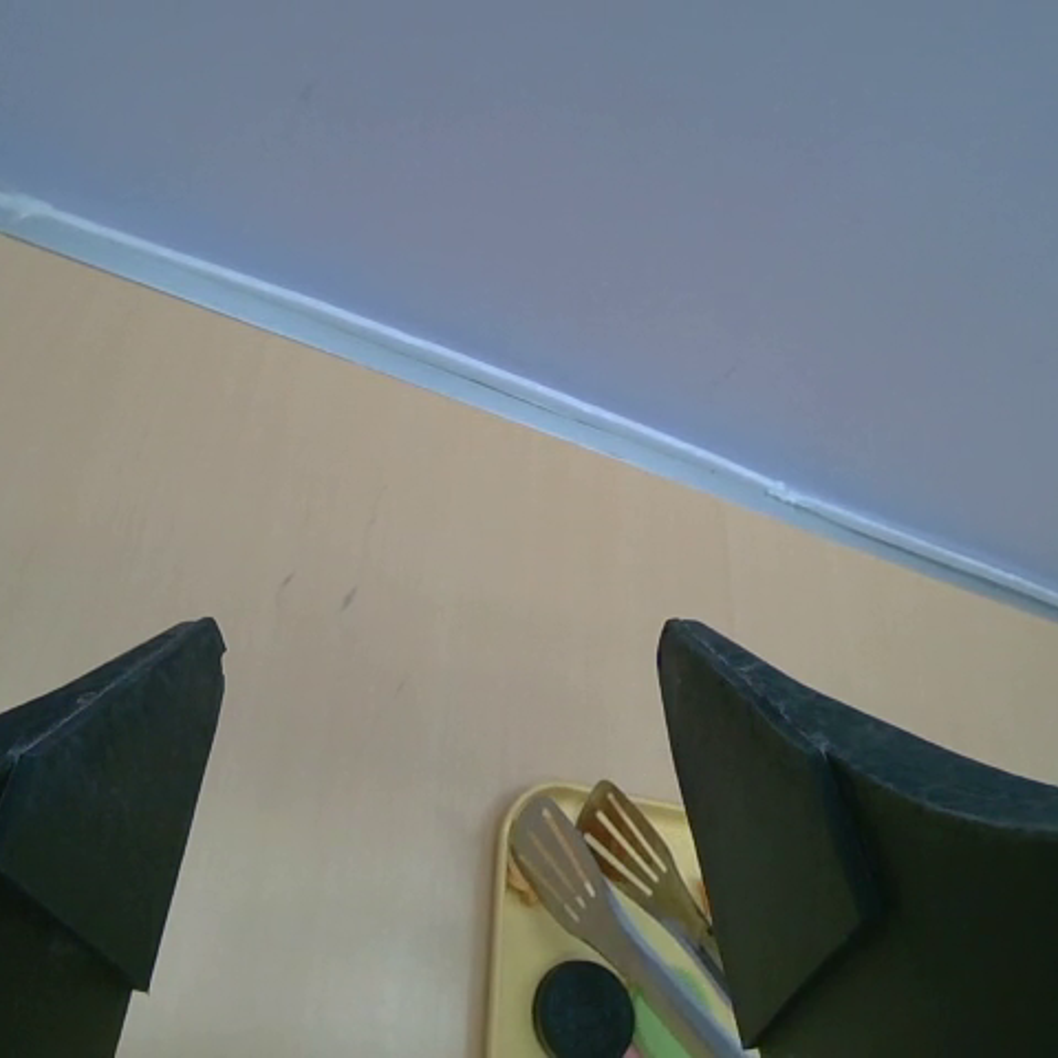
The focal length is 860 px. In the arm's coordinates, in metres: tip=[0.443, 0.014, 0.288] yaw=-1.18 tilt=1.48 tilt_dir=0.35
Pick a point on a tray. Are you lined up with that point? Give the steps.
Tray: pixel (527, 942)
Going straight down, the gripper lands at: (197, 907)
Error right in the image ≈ 0.154 m
Error up in the image ≈ -0.004 m
Image right, in the arm's axes = (cos(yaw), sin(yaw)) = (cos(-1.18), sin(-1.18)) = (0.381, -0.925)
Image up, in the arm's axes = (-sin(yaw), cos(yaw)) = (0.925, 0.381)
Move = error right × image right + error up × image up = 0.154 × (0.381, -0.925) + (-0.004) × (0.925, 0.381) = (0.055, -0.144) m
Goal = tip + move = (0.443, 0.014) + (0.055, -0.144) = (0.498, -0.130) m
Length of the move = √(0.055² + (-0.144)²) = 0.154 m
Lined up (within 0.02 m)? 0.154 ≥ 0.02, so no
